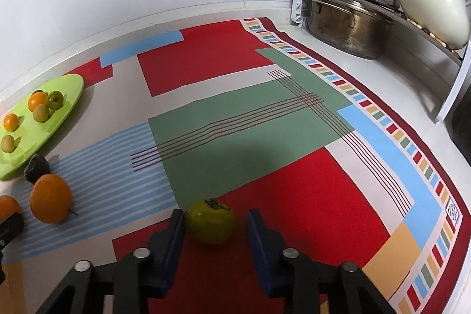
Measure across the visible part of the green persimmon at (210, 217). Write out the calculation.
Actual size ≈ 2.7 cm
Endpoints: (210, 198), (212, 245)
Size in pixels = √((212 - 210)² + (245 - 198)²) = 47 px
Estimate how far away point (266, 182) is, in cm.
14.7
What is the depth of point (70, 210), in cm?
13.6
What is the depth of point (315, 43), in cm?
32.6
